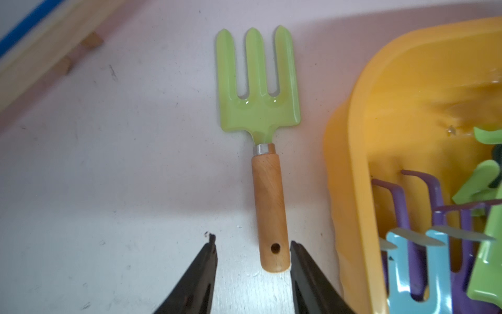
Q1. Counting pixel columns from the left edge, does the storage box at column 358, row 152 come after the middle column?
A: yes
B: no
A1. A

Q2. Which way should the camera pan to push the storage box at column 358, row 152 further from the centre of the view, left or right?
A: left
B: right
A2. A

